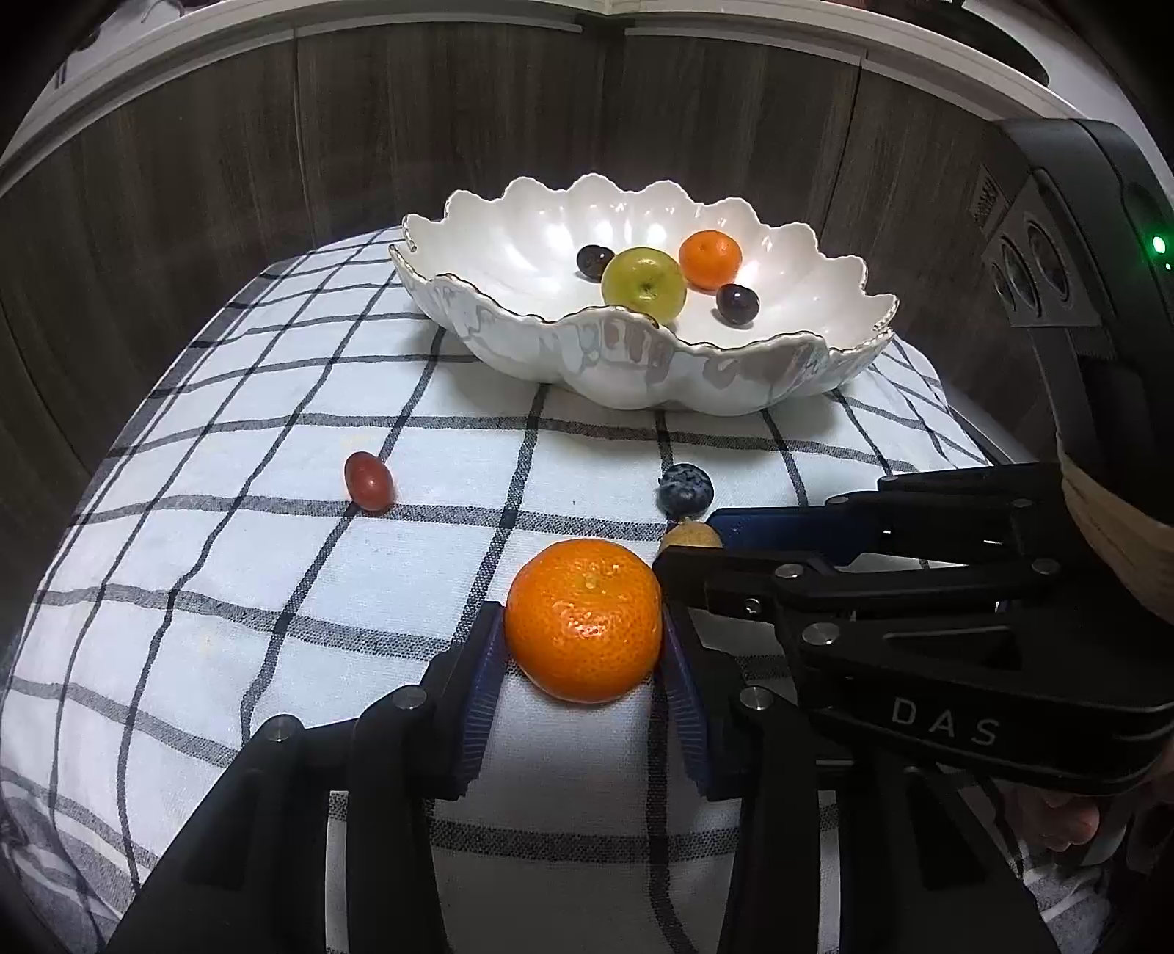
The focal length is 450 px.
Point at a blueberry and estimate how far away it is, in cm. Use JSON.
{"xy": [687, 488], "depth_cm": 16.2}
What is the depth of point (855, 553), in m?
0.120
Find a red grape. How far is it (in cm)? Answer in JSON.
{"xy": [368, 478], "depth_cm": 15.5}
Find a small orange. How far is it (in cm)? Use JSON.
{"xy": [585, 604], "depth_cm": 10.5}
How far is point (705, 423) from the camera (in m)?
0.207
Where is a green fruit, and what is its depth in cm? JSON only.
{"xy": [642, 279], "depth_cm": 21.6}
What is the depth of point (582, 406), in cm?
20.8
